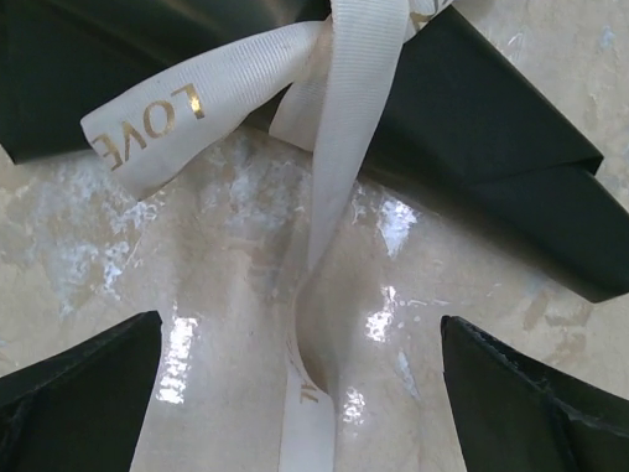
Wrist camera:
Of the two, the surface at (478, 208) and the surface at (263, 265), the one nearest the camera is the surface at (478, 208).
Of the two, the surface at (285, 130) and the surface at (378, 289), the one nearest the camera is the surface at (285, 130).
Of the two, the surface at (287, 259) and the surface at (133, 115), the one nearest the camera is the surface at (133, 115).
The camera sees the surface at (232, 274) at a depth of 204 millimeters.
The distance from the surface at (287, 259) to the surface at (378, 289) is 41 millimeters.
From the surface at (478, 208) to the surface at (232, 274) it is 102 millimeters.
